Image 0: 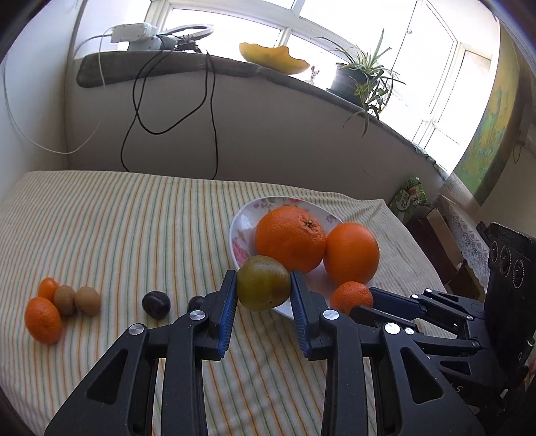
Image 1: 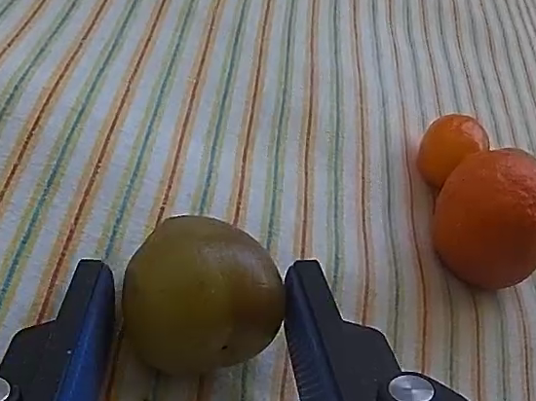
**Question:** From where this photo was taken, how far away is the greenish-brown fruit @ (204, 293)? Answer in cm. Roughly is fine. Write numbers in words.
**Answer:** Ten centimetres

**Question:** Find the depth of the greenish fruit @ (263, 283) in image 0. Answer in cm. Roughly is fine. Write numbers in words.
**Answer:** Ten centimetres

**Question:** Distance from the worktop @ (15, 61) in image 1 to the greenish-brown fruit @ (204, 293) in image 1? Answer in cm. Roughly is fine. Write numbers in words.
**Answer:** Nine centimetres

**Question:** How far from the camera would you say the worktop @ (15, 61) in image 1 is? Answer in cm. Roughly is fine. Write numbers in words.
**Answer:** Sixteen centimetres

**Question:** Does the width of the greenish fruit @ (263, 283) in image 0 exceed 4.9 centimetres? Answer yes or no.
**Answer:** No

